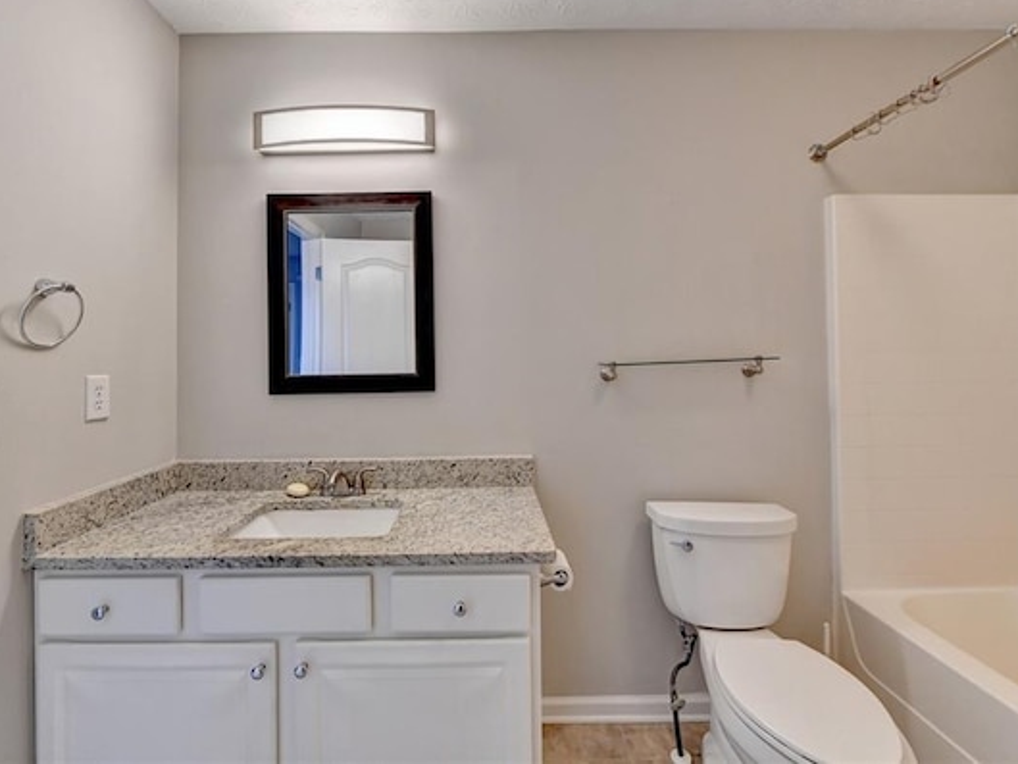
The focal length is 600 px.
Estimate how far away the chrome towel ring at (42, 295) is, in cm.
131.1
